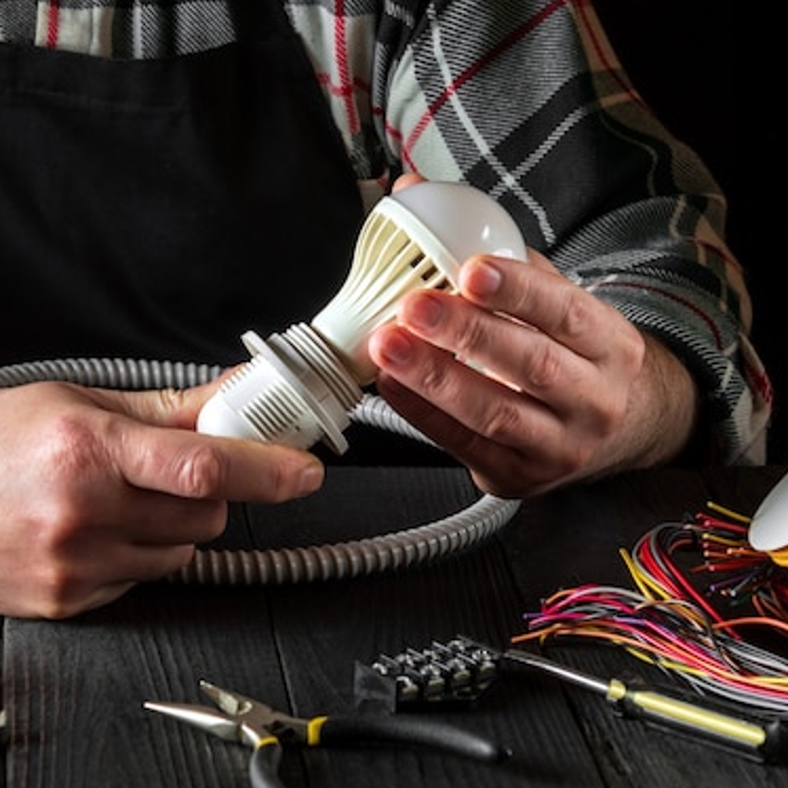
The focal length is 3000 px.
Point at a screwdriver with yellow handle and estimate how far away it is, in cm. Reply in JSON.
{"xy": [666, 708], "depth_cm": 157.2}
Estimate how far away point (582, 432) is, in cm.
183.4
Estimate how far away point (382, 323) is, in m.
1.66
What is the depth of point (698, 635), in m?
1.66
